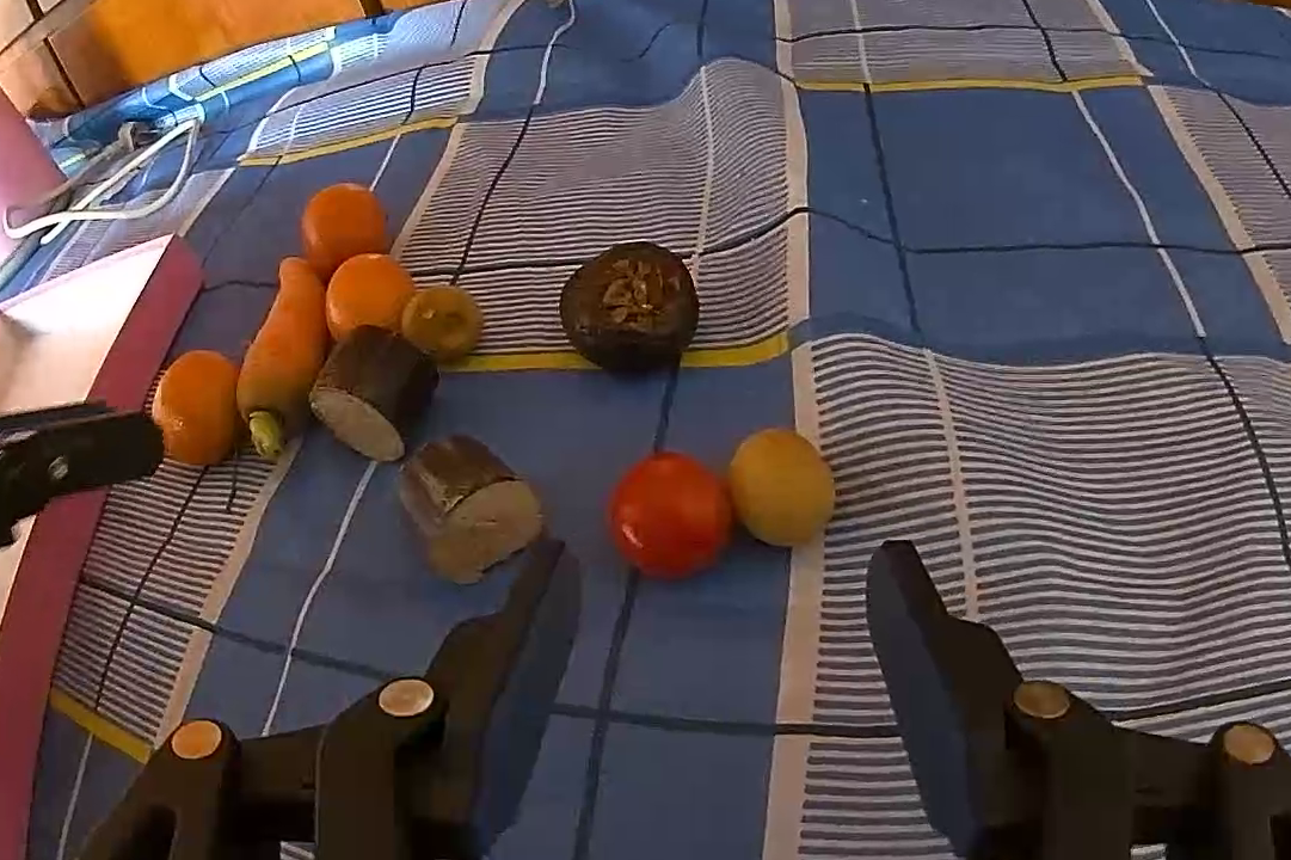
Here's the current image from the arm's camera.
Measured across, the red tomato comes to 1.1 inches.
As for the dark round fruit at [627, 306] and the red tomato, the farther away is the dark round fruit.
The estimated width of the yellow fruit at [780, 478] is 0.9 inches.
For the yellow fruit at [780, 478] versus the carrot at [282, 364], the deeper object is the carrot.
To grasp the dark round fruit at [627, 306], the gripper must open about 1.6 inches.
